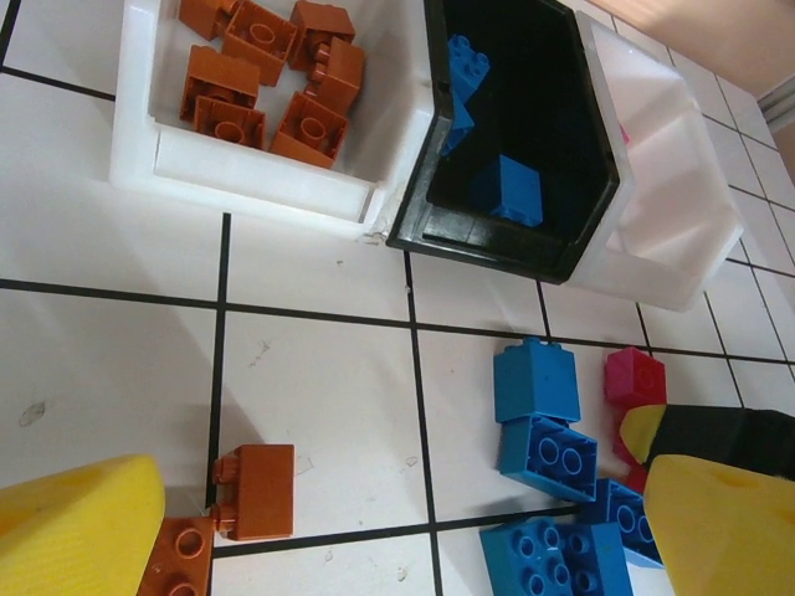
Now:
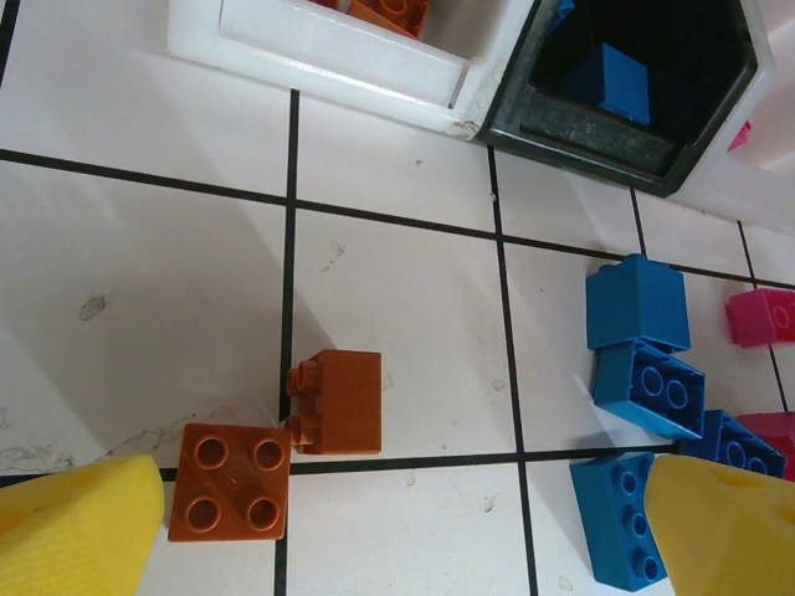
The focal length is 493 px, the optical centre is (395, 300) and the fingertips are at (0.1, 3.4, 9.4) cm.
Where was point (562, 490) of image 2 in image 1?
[472, 555]
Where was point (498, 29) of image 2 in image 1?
[398, 158]
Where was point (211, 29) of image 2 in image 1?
[147, 169]
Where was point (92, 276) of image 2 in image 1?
[33, 384]
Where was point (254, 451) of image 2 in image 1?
[176, 541]
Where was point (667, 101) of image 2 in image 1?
[556, 203]
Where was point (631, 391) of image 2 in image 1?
[529, 462]
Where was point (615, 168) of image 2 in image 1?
[511, 263]
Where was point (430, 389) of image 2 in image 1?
[348, 469]
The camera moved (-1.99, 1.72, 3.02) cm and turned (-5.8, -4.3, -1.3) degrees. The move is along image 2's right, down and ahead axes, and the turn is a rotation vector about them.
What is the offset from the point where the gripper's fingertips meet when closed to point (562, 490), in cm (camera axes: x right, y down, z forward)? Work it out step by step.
Same point in image 1: (472, 555)
Lens distortion: small
With the camera's turn undone = (472, 555) rotated by (5.8, 4.3, 1.3) degrees = (501, 500)
Parallax in x = 501 − 562 = -61 px
Pixels from centre = 501 − 395 = 106 px
Depth = (focal length × move right − pixels from centre × move ahead) ÷ parallax = (493 × (-1.99) − 106 × 3.02) ÷ (-61) = (-981.07 − 320.12) ÷ (-61) = -1301.19 ÷ (-61) = 21.3 cm
Right of the camera = (x − centre x) × depth ÷ focal length = (562 − 395) × 21.3 ÷ 493 = 7.2 cm
Down from the camera = (y − centre y) × depth ÷ focal length = (490 − 300) × 21.3 ÷ 493 = 8.2 cm
Offset = (right, down, depth) − fingertips = (7.2, 8.2, 21.3) − (0.1, 3.4, 9.4) = (7.1, 4.8, 11.9) cm
Between the fingers? no
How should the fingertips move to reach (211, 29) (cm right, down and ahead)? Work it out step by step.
Same point in image 1: (147, 169)
Lens distortion: small
With the camera's turn undone = (147, 169) rotated by (5.8, 4.3, 1.3) degrees = (188, 114)
Parallax in y = 114 − 29 = 85 px
Pixels from centre = 114 − 300 = -186 px
Depth = (focal length × move down − pixels from centre × move ahead) ÷ parallax = (493 × 1.72 − (-186) × 3.02) ÷ 85 = (847.96 − (-561.72)) ÷ 85 = 1409.68 ÷ 85 = 16.6 cm
Right of the camera ≈ -6.3 cm
Down from the camera ≈ -9.3 cm
Offset = (right, down, depth) − fingertips = (-6.3, -9.3, 16.6) − (0.1, 3.4, 9.4) = (-6.4, -12.7, 7.2) cm
Between the fingers? no
